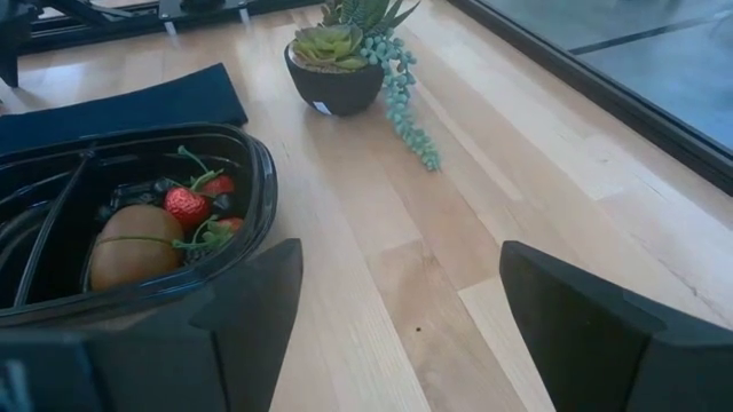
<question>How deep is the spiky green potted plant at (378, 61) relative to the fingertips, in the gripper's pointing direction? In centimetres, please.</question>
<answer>26.0</answer>
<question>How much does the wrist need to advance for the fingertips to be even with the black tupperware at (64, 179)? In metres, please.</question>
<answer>0.176</answer>
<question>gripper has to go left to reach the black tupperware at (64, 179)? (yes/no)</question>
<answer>yes</answer>
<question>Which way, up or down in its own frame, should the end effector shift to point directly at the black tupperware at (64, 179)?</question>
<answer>down</answer>
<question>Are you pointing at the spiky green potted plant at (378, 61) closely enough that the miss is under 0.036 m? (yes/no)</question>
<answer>no</answer>
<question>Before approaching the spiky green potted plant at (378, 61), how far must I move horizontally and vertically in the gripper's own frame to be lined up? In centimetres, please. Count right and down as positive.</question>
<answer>(0.1, -6.0)</answer>
